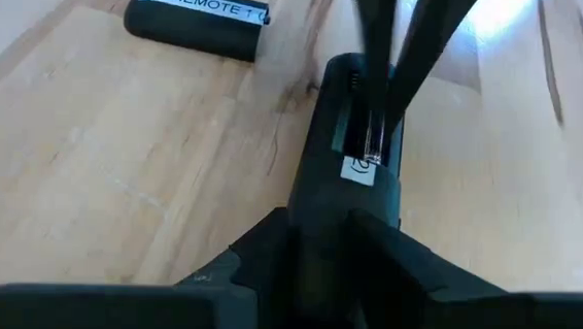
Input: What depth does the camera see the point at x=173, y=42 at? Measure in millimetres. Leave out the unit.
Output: 168
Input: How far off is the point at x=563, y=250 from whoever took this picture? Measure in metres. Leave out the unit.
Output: 0.143
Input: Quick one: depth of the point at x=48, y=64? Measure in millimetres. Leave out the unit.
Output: 153
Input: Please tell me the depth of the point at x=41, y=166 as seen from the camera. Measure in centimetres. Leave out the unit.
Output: 12.9
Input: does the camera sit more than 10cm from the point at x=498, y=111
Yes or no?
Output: yes
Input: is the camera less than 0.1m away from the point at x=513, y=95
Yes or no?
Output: no
